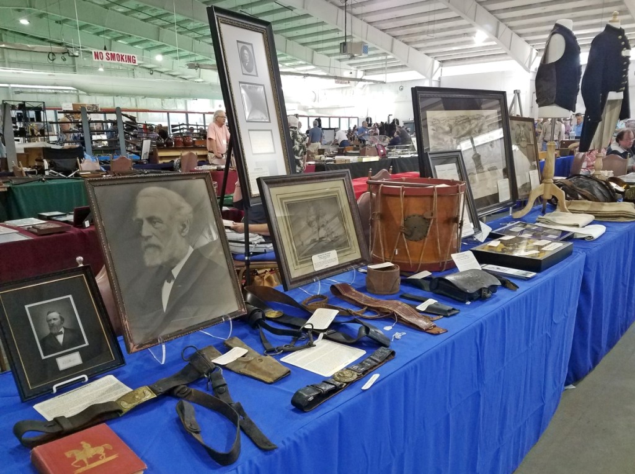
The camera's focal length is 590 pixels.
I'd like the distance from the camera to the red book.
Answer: 1.31 metres
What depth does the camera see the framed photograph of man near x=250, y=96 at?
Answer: 2.37 metres
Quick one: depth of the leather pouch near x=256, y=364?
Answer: 1.67 metres
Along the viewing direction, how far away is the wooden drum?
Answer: 2.30 metres
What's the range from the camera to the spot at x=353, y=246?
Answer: 2.30 metres
